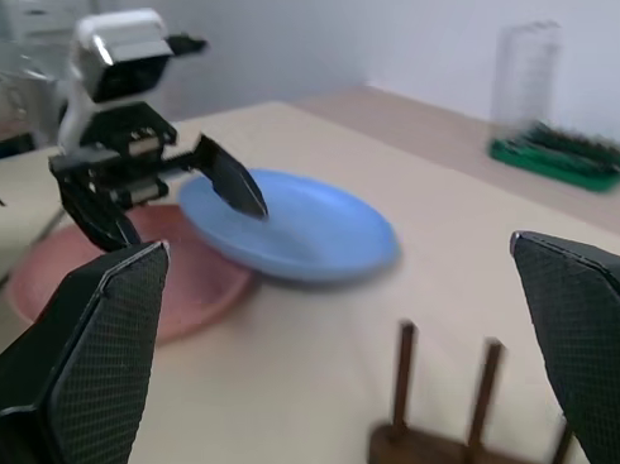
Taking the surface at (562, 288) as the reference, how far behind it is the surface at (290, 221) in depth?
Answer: By about 15.2 in.
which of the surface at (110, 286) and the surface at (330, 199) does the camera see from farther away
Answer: The surface at (330, 199) sits farther back.
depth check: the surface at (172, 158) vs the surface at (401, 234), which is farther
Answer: The more distant is the surface at (401, 234).
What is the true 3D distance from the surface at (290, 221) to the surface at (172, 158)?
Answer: Somewhere around 6.6 in.
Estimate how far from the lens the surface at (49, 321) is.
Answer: Its depth is about 2.6 in.
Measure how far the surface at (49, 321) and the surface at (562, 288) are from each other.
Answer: 3.2 in or so.
